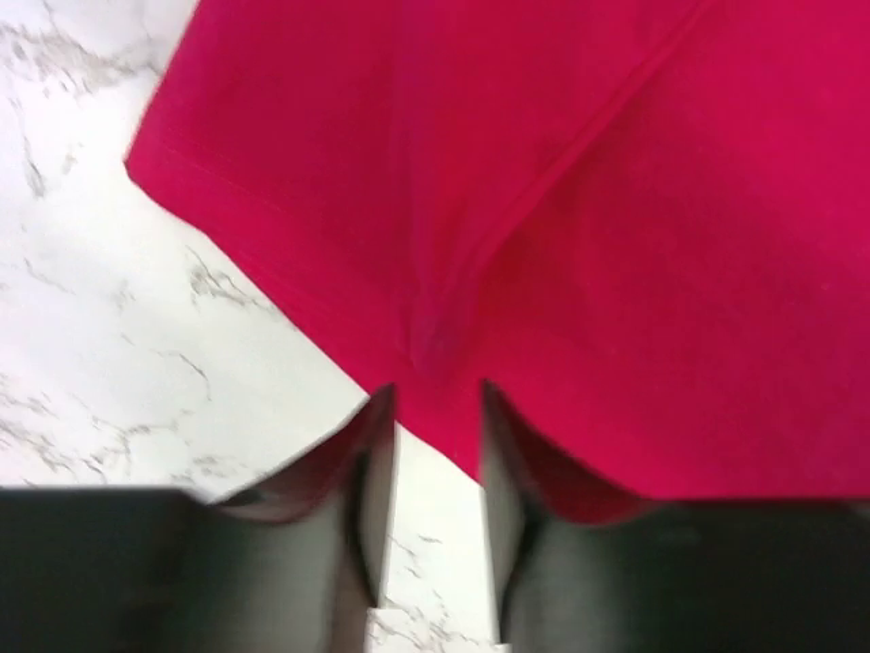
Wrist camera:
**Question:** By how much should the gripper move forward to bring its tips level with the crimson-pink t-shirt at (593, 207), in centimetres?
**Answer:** ~3.5 centimetres

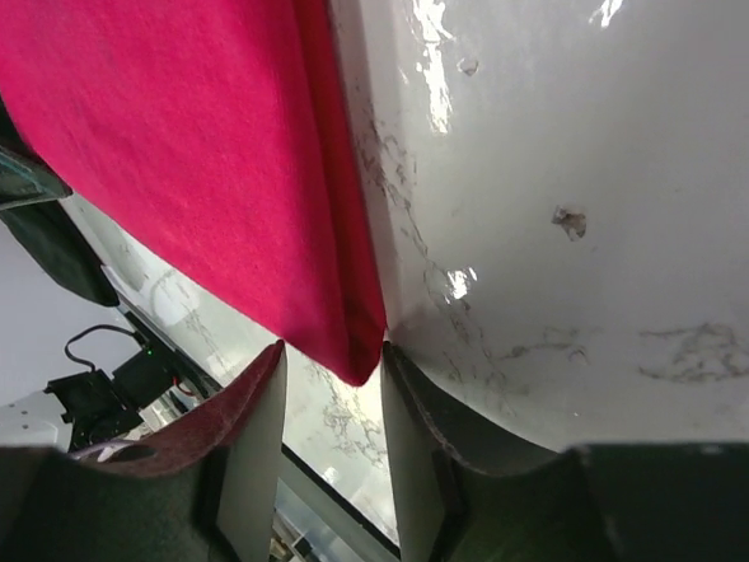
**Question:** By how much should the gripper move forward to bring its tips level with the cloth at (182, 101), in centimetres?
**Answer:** ~2.8 centimetres

